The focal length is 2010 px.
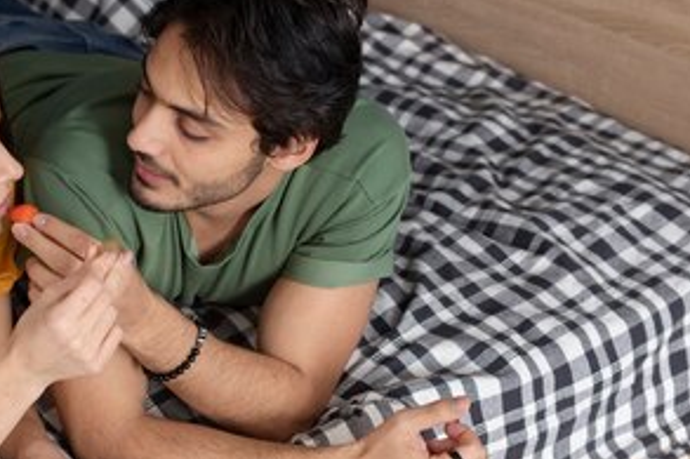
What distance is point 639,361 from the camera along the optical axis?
2178 millimetres

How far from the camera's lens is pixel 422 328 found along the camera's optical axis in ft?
6.97

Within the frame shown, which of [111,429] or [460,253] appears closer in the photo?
[111,429]

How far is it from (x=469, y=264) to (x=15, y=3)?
86cm

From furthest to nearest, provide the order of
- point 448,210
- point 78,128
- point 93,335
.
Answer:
1. point 448,210
2. point 78,128
3. point 93,335

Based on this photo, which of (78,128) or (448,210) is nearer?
(78,128)

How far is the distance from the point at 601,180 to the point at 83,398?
0.80 m

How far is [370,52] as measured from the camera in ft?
9.27

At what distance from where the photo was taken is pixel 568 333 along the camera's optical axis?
6.96 ft

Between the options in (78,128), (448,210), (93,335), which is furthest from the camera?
(448,210)

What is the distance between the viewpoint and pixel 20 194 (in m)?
2.01

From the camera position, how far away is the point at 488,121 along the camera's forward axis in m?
2.55

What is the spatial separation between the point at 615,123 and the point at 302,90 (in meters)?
0.88

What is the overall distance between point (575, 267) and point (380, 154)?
351mm

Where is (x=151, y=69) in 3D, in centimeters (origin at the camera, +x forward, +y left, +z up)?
(185, 18, 15)

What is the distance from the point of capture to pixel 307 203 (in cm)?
197

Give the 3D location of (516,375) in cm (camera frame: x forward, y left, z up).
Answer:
(206, -18, -15)

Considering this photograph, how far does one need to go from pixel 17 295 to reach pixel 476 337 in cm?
49

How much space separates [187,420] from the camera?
2.00 metres

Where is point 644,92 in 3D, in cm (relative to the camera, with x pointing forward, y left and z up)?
(263, -39, 18)

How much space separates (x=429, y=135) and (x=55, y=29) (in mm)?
486

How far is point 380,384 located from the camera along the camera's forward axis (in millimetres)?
2033
